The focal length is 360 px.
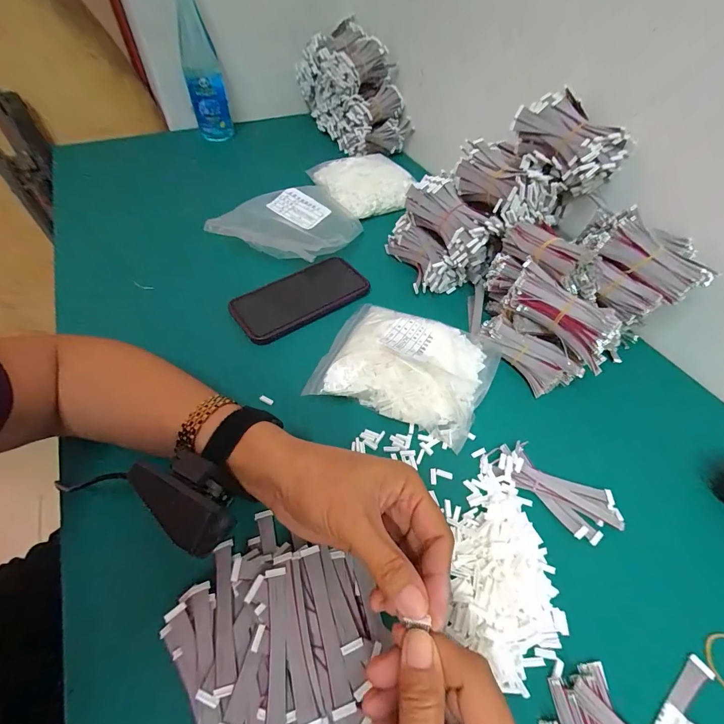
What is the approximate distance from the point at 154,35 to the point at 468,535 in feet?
2.786

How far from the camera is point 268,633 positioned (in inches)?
8.71

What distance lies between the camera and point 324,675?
0.210 m

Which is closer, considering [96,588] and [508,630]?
[508,630]

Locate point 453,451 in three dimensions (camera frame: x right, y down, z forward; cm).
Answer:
(8.4, 8.1, 32.7)

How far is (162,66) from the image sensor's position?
2.098 ft

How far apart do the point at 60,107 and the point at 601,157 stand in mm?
1004

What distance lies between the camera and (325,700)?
0.203 m

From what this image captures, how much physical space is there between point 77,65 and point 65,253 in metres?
0.367

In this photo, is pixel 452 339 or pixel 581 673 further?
pixel 452 339

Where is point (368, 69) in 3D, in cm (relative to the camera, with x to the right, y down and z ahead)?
(1.2, -52.2, 64.0)

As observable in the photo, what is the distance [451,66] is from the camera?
21.60 inches

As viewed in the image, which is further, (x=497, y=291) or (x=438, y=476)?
(x=497, y=291)

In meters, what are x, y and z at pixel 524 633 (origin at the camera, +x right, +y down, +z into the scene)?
(0.108, 0.181, 0.239)

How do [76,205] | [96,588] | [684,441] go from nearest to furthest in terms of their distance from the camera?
1. [96,588]
2. [684,441]
3. [76,205]

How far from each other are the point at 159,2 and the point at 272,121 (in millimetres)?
314

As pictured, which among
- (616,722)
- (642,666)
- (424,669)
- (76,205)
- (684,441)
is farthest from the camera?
(76,205)

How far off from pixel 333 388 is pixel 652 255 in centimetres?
32.1

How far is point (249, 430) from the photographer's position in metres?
0.234

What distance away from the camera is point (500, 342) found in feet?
1.232

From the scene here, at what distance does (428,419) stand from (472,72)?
56.0 cm

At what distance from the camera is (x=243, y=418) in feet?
0.816

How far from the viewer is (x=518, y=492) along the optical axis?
11.90 inches
